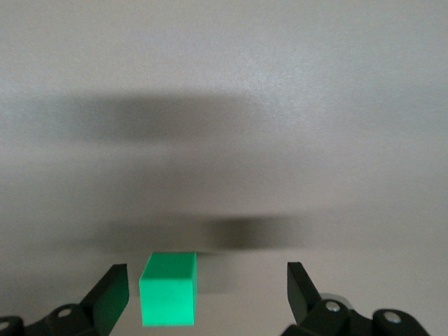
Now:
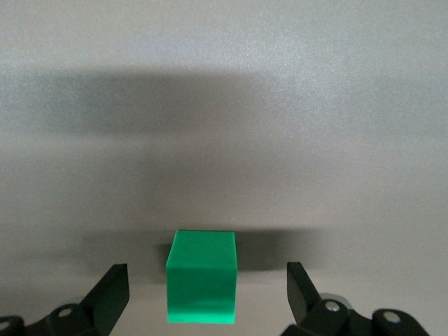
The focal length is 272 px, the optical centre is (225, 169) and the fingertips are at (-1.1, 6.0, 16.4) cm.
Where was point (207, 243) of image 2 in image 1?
[174, 261]
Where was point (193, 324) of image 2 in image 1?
[163, 326]
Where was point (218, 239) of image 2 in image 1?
[182, 259]
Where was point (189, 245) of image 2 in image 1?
[159, 264]
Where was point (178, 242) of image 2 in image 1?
[150, 262]
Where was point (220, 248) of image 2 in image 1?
[183, 266]
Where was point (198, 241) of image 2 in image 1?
[167, 260]
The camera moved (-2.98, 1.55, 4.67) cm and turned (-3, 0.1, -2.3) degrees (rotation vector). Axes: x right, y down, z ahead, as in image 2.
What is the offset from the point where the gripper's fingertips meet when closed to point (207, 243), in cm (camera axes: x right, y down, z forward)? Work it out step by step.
Same point in image 1: (174, 261)
Lens distortion: small
With the camera's turn undone = (174, 261) rotated by (3, -0.1, 2.3) degrees = (171, 243)
Disparity in x = 171 - 207 = -36 px
Pixels from centre = 171 - 225 = -54 px
Depth = (focal length × move right - pixels from centre × move ahead) / disparity = (272 × (-2.98) - (-54) × 4.67) / (-36) = (-810.56 - (-252.18)) / (-36) = -558.38 / (-36) = 15.5 cm
Right of the camera = (x - centre x) × depth / focal length = (207 - 225) × 15.5 / 272 = -1.0 cm
Down from the camera = (y - centre y) × depth / focal length = (243 - 169) × 15.5 / 272 = 4.2 cm
Offset = (right, down, depth) - fingertips = (-1.0, 4.2, 15.5) - (-1.1, 6.0, 16.4) = (0.1, -1.8, -0.9) cm
Between the fingers? maybe
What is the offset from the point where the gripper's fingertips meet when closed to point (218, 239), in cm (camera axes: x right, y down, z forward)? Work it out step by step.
Same point in image 1: (182, 259)
Lens distortion: small
With the camera's turn undone = (182, 259) rotated by (3, -0.1, 2.3) degrees = (179, 242)
Disparity in x = 179 - 218 = -39 px
Pixels from centre = 179 - 225 = -46 px
Depth = (focal length × move right - pixels from centre × move ahead) / disparity = (272 × (-2.98) - (-46) × 4.67) / (-39) = (-810.56 - (-214.82)) / (-39) = -595.74 / (-39) = 15.3 cm
Right of the camera = (x - centre x) × depth / focal length = (218 - 225) × 15.3 / 272 = -0.4 cm
Down from the camera = (y - centre y) × depth / focal length = (239 - 169) × 15.3 / 272 = 3.9 cm
Offset = (right, down, depth) - fingertips = (-0.4, 3.9, 15.3) - (-1.1, 6.0, 16.4) = (0.7, -2.1, -1.1) cm
Between the fingers? no
